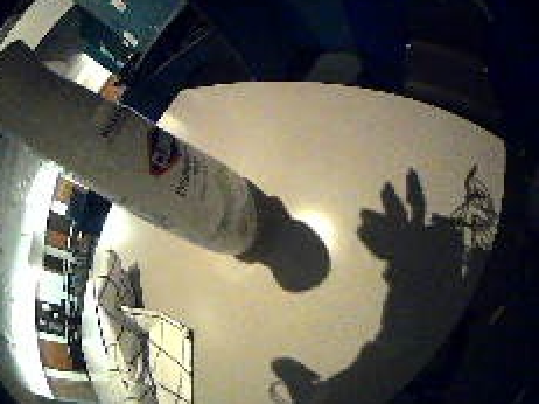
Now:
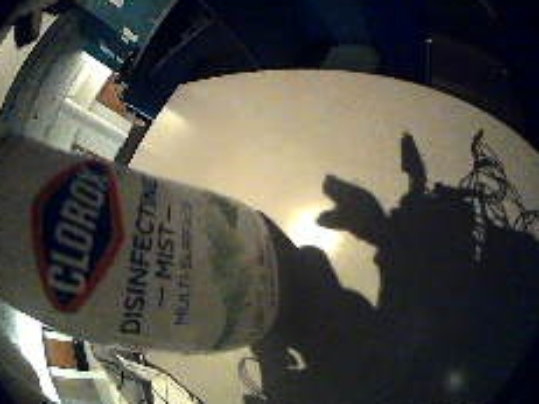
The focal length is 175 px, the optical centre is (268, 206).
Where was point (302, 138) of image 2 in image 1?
[269, 132]
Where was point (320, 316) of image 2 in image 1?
[272, 231]
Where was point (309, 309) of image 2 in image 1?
[266, 227]
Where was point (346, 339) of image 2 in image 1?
[288, 244]
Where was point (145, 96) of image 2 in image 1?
[145, 100]
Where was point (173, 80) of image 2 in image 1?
[174, 85]
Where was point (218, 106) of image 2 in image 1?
[216, 111]
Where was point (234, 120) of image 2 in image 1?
[227, 122]
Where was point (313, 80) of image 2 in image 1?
[282, 93]
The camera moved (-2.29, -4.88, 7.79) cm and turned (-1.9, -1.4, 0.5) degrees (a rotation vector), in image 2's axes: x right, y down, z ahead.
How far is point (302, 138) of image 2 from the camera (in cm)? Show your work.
Same point in image 1: (269, 132)
Lens distortion: small
Without the rotation = (269, 132) rotated by (1.9, 1.4, -0.5) degrees = (273, 125)
Parallax in x = 273 − 302 = -29 px
Pixels from centre = 273 − 268 = 5 px
Depth = (focal length × move right − pixels from centre × move ahead) / parallax = (175 × (-2.29) − 5 × 7.79) / (-29) = (-400.75 − 38.95) / (-29) = -439.7 / (-29) = 15.2 cm
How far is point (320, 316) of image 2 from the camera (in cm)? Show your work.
Same point in image 1: (272, 231)
Lens distortion: too large to triangulate
Depth by eye ≈ 9.4 cm
